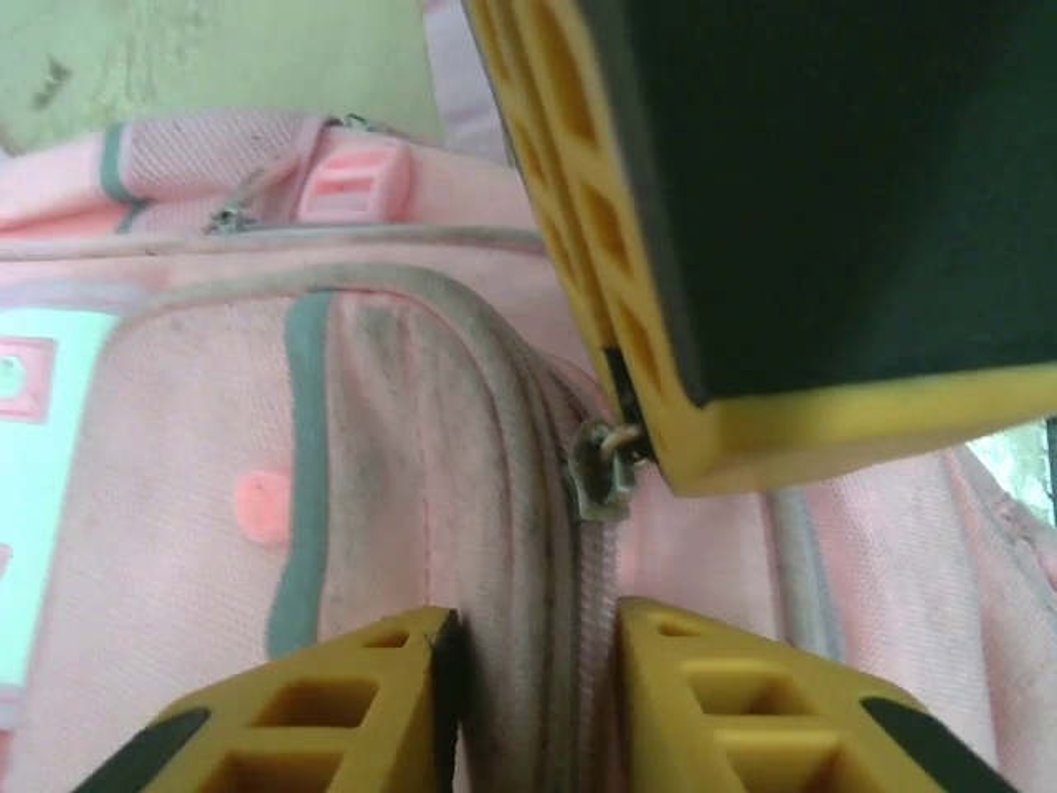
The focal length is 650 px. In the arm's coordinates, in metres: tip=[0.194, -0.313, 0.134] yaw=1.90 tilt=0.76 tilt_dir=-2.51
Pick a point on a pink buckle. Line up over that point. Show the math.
Pink buckle: pixel (360, 182)
Spot straight below the gripper: (527, 627)
Offset right in the picture ~ -0.065 m
Offset up in the picture ~ 0.118 m
Picture right, in the arm's axes = (cos(yaw), sin(yaw)) = (cos(1.90), sin(1.90)) = (-0.323, 0.946)
Picture up, in the arm's axes = (-sin(yaw), cos(yaw)) = (-0.946, -0.323)
Move = offset right * picture right + offset up * picture up = -0.065 * (-0.323, 0.946) + 0.118 * (-0.946, -0.323) = (-0.091, -0.100) m
Target = tip + move = (0.194, -0.313) + (-0.091, -0.100) = (0.103, -0.413) m
Length of the move = sqrt((-0.091)**2 + (-0.100)**2) = 0.135 m
Lined up before moving (within 0.02 m)? 0.135 >= 0.02, so no
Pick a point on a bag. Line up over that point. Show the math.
Bag: pixel (342, 392)
Spot straight below the gripper: (527, 627)
Offset right in the picture ~ -0.035 m
Offset up in the picture ~ 0.039 m
Picture right, in the arm's axes = (cos(yaw), sin(yaw)) = (cos(1.90), sin(1.90)) = (-0.323, 0.946)
Picture up, in the arm's axes = (-sin(yaw), cos(yaw)) = (-0.946, -0.323)
Move = offset right * picture right + offset up * picture up = -0.035 * (-0.323, 0.946) + 0.039 * (-0.946, -0.323) = (-0.026, -0.046) m
Target = tip + move = (0.194, -0.313) + (-0.026, -0.046) = (0.168, -0.359) m
Length of the move = sqrt((-0.026)**2 + (-0.046)**2) = 0.053 m
Lined up before moving (within 0.02 m)? 0.053 >= 0.02, so no
